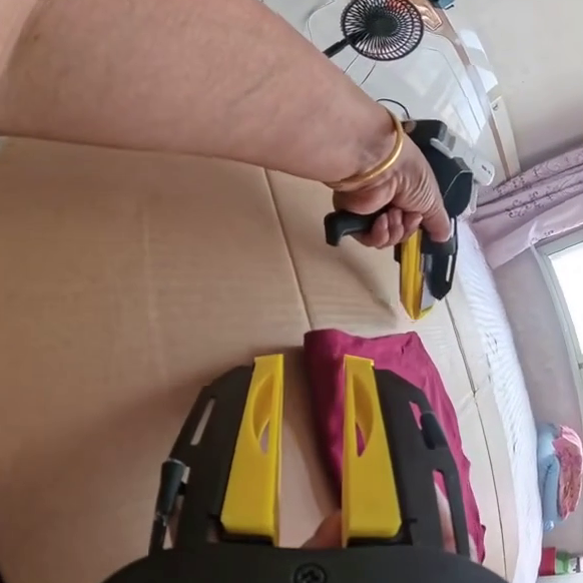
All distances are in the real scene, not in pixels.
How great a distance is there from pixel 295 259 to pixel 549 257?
12.919ft

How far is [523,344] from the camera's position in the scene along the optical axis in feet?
8.27

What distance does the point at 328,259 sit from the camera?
0.43 metres

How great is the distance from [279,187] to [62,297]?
337 millimetres

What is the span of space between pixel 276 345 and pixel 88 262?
191 mm

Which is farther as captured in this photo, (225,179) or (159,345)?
(225,179)

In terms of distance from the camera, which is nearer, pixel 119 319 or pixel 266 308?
pixel 119 319

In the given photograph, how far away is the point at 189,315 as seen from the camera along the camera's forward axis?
0.24 metres

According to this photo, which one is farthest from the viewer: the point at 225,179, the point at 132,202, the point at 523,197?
the point at 523,197

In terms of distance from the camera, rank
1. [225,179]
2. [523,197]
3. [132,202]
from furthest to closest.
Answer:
1. [523,197]
2. [225,179]
3. [132,202]

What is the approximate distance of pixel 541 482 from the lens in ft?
5.45

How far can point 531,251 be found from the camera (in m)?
2.77

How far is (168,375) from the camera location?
0.20m

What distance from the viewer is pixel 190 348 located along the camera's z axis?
0.742 ft

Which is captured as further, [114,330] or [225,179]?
[225,179]

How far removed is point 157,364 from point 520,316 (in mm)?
3718

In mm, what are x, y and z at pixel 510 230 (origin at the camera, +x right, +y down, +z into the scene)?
(2564, -872, 2773)

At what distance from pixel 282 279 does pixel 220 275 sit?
0.276 feet

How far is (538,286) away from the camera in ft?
8.67

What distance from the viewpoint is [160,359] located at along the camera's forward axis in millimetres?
205

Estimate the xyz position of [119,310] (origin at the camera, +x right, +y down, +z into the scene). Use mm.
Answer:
(-135, 8, 200)

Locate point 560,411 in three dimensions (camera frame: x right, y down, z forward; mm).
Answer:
(2989, 1123, 2015)

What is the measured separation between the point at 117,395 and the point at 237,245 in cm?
20.0
